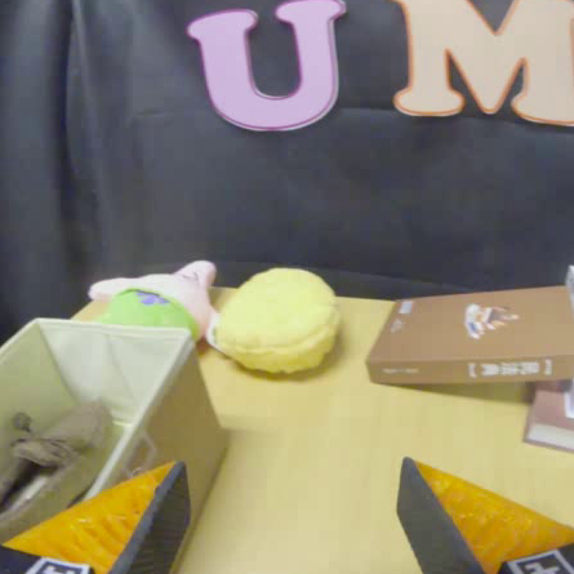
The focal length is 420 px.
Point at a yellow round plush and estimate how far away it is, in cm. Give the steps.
Position in the image: (279, 323)
Endpoints: (219, 320), (338, 320)
Span in pixels = 338 - 219 = 119 px
Actual span ≈ 14.3 cm
Depth = focal length × actual span / span in pixels = 420 × 14.3 / 119 = 50.5 cm
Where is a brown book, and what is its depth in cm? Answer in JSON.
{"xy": [497, 336], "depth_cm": 44.0}
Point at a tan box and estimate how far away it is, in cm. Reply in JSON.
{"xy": [72, 361], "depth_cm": 38.8}
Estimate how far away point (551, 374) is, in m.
0.384
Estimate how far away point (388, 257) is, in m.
0.785
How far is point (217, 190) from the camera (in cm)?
81.5
